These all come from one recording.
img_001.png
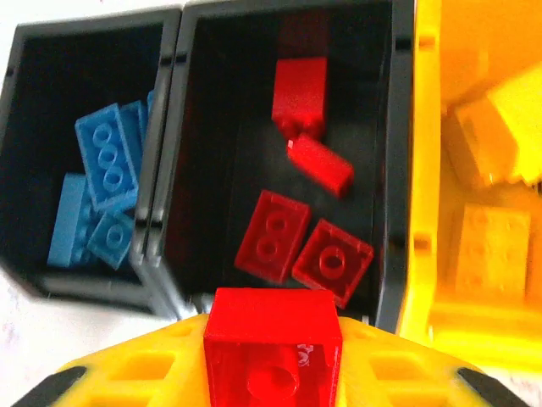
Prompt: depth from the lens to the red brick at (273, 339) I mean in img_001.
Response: Around 7.0 cm

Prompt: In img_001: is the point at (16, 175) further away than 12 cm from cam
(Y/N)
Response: Y

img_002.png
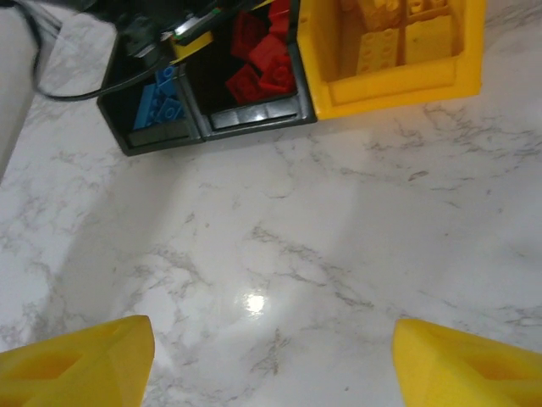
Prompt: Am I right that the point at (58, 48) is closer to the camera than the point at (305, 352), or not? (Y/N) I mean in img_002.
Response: N

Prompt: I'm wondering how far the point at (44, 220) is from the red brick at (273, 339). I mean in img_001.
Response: Around 22.6 cm

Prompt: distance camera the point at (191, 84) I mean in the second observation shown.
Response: Around 31.1 cm

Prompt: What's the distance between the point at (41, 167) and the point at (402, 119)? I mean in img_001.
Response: Around 22.9 cm

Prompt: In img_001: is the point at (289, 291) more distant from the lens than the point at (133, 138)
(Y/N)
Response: N

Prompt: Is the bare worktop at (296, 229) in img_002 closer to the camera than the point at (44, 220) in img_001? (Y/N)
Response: N

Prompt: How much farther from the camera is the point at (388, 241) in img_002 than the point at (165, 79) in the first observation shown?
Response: 7.6 cm

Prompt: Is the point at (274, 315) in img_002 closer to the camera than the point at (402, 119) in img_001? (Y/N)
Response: N

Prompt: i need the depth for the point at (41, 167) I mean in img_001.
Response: Around 22.5 cm

